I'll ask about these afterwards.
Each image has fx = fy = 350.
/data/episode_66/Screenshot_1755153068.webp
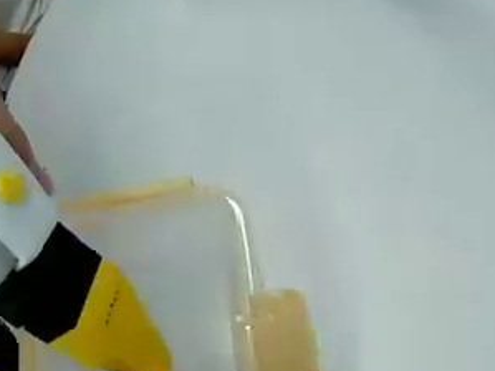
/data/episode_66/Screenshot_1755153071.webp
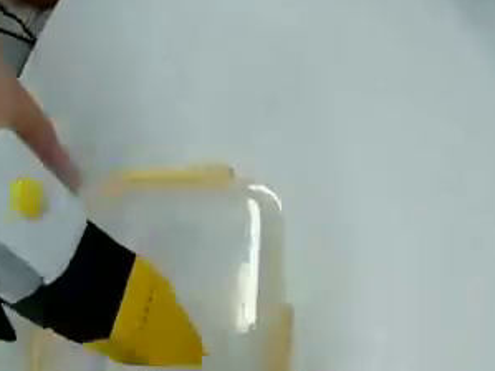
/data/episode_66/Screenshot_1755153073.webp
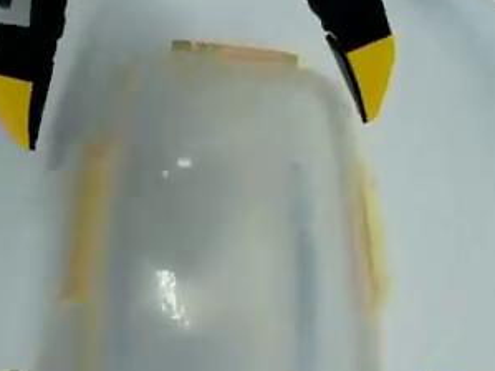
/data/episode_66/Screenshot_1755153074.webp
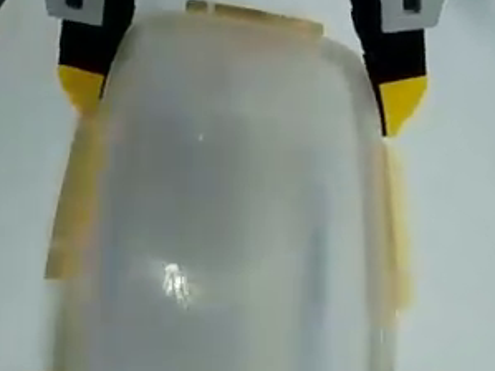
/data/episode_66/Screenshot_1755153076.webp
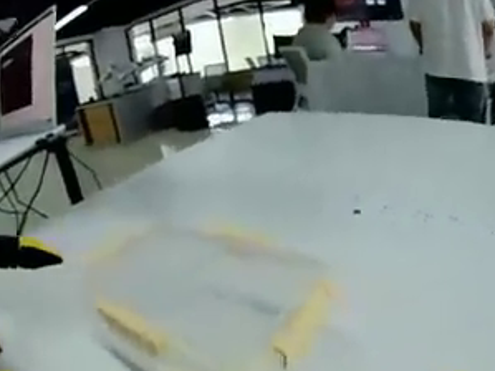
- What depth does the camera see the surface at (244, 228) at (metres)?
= 0.44
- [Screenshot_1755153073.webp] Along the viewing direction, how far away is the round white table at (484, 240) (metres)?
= 0.24
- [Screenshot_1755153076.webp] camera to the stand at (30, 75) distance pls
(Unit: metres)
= 0.61
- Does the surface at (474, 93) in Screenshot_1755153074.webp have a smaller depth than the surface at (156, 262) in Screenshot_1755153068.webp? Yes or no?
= No.
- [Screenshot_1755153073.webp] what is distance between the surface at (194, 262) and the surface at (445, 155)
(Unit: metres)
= 0.23
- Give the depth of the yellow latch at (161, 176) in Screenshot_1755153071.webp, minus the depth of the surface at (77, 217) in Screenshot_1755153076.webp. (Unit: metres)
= -0.33
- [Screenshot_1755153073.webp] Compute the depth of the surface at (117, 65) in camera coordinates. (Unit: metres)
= 0.24
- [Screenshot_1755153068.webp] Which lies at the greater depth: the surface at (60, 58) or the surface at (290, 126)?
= surface at (60, 58)
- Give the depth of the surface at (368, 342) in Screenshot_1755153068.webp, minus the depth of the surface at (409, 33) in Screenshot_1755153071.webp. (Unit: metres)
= -0.11
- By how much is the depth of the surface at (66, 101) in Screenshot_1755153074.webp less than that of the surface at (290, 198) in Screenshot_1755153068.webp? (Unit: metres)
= 0.05
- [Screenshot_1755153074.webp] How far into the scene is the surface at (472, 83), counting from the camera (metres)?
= 0.29
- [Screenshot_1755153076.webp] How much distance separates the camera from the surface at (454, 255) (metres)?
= 0.32
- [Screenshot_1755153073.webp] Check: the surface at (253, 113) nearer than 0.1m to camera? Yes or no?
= No.
